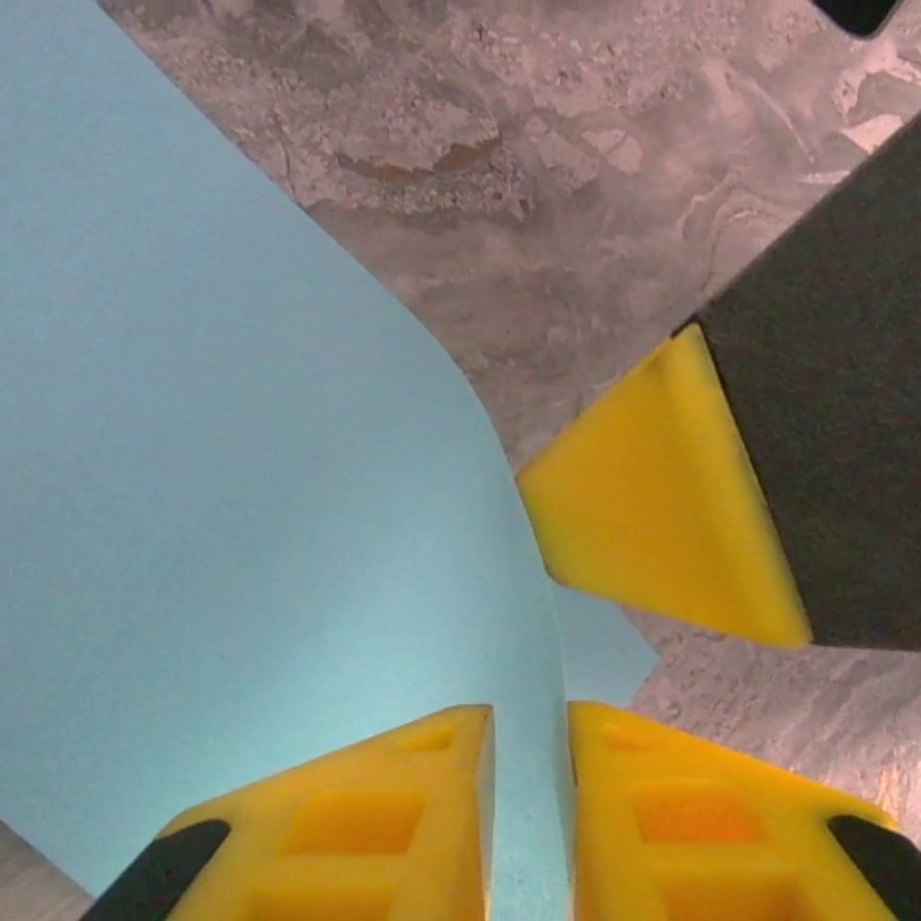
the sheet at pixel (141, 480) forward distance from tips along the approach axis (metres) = 0.04
